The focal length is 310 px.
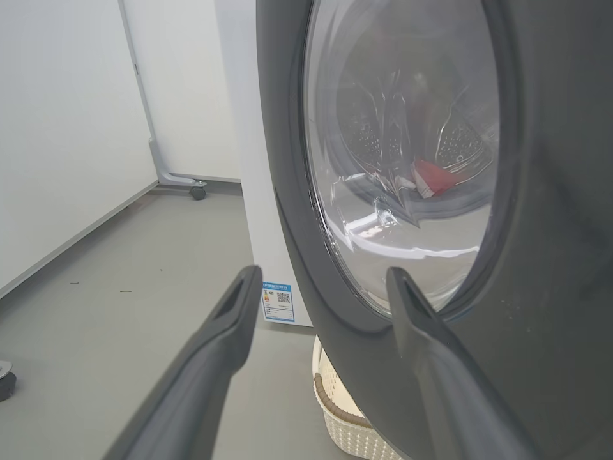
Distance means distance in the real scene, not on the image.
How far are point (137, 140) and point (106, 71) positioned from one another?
224mm

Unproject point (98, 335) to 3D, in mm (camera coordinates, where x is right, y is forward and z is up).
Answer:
(-436, 672, -224)

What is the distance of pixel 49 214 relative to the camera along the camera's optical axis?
80.8cm

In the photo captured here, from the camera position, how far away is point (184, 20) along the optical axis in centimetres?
88.1

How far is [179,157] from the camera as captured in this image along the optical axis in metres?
1.143

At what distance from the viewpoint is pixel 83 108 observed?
85.5cm

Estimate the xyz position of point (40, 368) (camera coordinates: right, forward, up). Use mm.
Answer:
(-508, 605, -264)

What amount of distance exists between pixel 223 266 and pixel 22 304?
1.556 feet

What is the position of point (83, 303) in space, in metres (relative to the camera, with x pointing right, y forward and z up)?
(-0.527, 0.759, -0.175)

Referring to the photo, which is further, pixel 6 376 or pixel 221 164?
pixel 221 164

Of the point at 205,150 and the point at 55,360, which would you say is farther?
the point at 205,150

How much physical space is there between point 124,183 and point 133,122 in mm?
203

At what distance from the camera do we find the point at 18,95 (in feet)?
2.276

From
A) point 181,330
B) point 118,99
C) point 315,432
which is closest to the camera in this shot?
point 315,432

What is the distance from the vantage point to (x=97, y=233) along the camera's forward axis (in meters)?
1.035

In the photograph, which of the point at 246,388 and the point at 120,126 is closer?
the point at 246,388

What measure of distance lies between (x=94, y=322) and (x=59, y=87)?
58.6cm

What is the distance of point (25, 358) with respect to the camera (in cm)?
62.7

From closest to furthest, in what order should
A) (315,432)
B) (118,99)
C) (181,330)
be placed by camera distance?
(315,432), (181,330), (118,99)

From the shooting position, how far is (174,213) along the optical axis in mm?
1123

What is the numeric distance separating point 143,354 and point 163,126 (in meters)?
0.779

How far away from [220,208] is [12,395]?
28.28 inches

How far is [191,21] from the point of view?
87.8 centimetres
